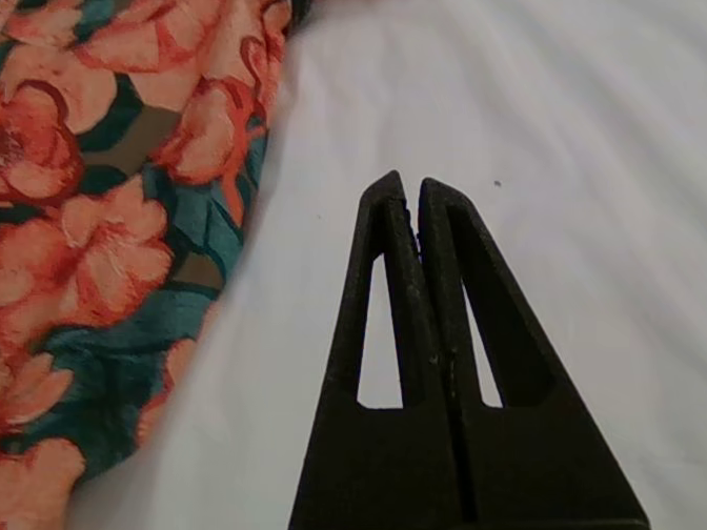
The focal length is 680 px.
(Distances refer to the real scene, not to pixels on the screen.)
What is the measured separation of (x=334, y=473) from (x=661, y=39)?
0.390 metres

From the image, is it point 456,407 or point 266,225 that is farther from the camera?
point 266,225

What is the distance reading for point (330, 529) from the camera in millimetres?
69

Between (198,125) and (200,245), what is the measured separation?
0.231ft

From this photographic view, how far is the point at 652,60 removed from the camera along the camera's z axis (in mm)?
376

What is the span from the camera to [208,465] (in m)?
0.292

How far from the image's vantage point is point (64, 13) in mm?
421

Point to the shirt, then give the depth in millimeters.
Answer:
(4,161), 366 millimeters

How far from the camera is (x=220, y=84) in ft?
1.156

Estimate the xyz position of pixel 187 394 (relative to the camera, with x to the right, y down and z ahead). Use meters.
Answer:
(-0.075, 0.058, 0.306)

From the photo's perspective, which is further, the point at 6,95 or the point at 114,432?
the point at 6,95

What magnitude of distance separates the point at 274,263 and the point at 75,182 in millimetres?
121

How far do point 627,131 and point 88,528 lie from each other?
12.63 inches

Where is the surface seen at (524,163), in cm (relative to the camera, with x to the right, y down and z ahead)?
(9.0, -5.4, 35.3)

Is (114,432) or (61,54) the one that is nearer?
(114,432)

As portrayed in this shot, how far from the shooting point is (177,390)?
0.307m

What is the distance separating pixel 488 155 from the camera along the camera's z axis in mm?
358

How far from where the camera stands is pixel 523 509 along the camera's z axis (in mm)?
70
